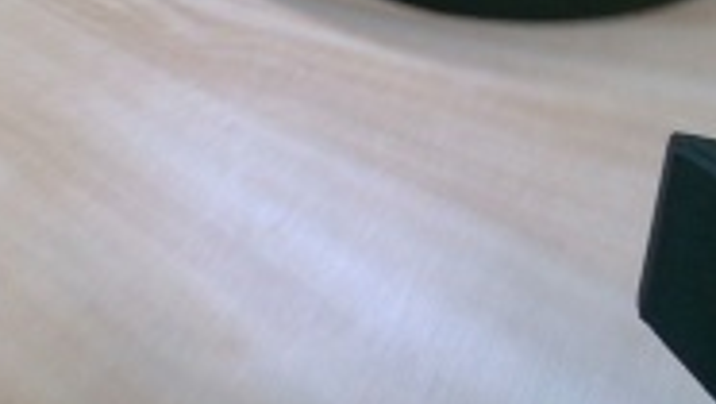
Would you say the spot at pixel [159, 55] or the spot at pixel [440, 371] is farther from the camera?
the spot at pixel [159, 55]
Would you say the spot at pixel [525, 375] or the spot at pixel [560, 167] is farther from the camera?
the spot at pixel [560, 167]
distance camera the spot at pixel [152, 294]
(Unit: centimetres) Roughly is fine.
16 cm
Checking: how far is the spot at pixel [471, 286] from my camera right now? (Unit: centimetres) Roughly is fine.
16 cm
What's the camera depth reading for the spot at pixel [525, 178]? (Unit: centimetres) Roughly is fine.
17 cm
Length of the straight line joining the spot at pixel [560, 167] and the spot at pixel [471, 286]? (Unit: centimetres) Roughly is fine.
3 cm
